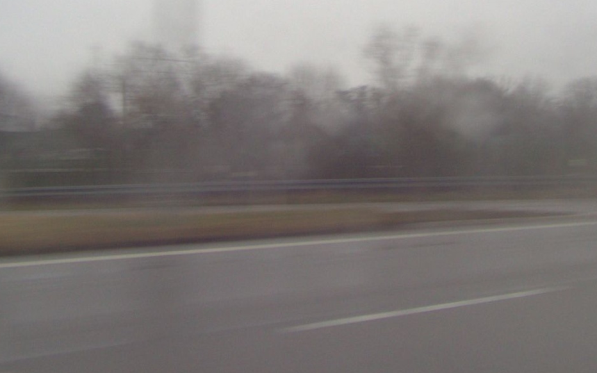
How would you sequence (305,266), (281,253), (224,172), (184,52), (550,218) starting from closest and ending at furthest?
1. (305,266)
2. (281,253)
3. (184,52)
4. (550,218)
5. (224,172)

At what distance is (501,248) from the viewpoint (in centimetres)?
956

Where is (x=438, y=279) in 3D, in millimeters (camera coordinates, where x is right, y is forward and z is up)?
(1594, 7323, -1018)

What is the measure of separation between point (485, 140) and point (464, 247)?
1437cm

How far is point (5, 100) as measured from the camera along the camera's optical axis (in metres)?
29.6

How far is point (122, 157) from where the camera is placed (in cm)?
2529

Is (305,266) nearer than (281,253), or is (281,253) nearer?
(305,266)

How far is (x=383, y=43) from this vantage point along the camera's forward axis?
3910 cm

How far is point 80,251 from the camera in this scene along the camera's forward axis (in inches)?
342

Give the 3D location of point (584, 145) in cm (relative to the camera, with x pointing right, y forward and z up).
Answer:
(1058, 2367, 148)

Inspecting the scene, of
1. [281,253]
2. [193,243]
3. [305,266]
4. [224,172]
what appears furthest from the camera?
[224,172]

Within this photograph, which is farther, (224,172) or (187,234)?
(224,172)

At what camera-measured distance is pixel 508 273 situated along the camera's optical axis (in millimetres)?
7754

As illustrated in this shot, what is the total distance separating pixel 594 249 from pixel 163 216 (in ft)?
24.7

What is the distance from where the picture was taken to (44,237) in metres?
9.23

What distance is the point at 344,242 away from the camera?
1045 cm

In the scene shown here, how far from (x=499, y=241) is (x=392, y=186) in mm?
12379

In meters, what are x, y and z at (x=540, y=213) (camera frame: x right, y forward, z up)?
(5.38, 14.24, -0.56)

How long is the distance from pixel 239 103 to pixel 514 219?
52.0 feet

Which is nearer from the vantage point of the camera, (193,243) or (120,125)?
(193,243)

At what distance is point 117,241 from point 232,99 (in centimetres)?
1771

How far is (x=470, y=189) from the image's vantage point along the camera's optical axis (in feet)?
73.6

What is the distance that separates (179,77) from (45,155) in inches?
619
